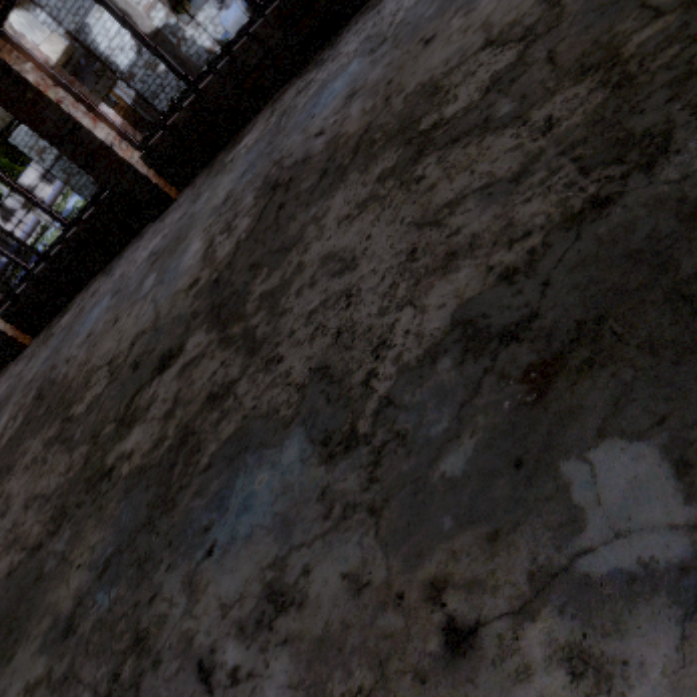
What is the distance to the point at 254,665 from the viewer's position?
231cm

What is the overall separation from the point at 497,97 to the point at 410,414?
2.03 metres

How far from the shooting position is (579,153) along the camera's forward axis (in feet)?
8.91

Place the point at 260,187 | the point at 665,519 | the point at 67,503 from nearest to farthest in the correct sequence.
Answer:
the point at 665,519
the point at 67,503
the point at 260,187

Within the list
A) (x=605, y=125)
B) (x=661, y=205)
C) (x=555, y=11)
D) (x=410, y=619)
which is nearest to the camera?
(x=410, y=619)

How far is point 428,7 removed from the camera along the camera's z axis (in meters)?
5.49

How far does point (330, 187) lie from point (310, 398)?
208cm

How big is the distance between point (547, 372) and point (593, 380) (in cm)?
18

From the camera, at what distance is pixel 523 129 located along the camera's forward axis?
317 cm

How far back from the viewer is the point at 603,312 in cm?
211

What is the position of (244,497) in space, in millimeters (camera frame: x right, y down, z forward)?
(-502, 714, 3046)

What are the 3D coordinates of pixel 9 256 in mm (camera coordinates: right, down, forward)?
(-5493, -1484, 10291)

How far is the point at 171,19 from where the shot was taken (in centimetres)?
2612

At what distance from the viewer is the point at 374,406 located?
271cm

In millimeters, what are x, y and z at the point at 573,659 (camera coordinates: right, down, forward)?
(536, 745, 1531)

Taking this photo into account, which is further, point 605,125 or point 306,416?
point 306,416

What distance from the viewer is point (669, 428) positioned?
170cm

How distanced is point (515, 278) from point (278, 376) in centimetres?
150

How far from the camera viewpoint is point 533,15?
3858mm

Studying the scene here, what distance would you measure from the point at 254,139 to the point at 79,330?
11.6 feet

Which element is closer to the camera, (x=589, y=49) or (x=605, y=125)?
(x=605, y=125)

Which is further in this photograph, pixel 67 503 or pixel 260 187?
pixel 260 187

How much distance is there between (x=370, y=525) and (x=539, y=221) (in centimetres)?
138
